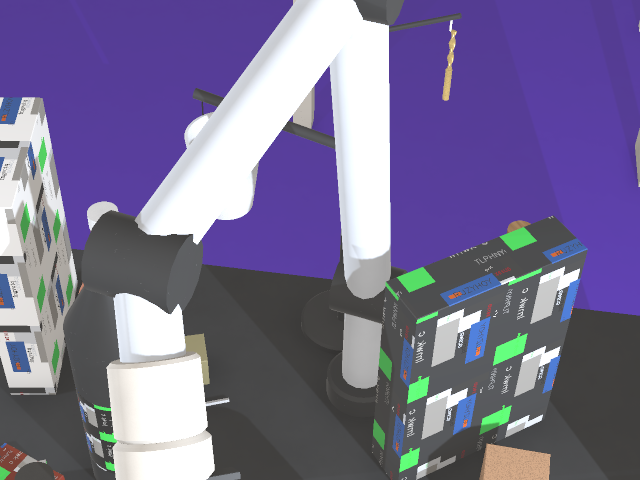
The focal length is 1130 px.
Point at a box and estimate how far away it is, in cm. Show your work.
Pixel: (32, 252)
Endpoints: (38, 394), (39, 98)
Size in pixels = √((39 - 38)² + (394 - 98)²) = 296 px
True size ≈ 34.2 cm
Distance from the camera = focal length · true size / size in pixels = 1130 · 34.2 / 296 = 130.6 cm
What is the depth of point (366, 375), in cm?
126.7
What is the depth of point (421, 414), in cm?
115.2
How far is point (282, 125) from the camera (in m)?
0.828
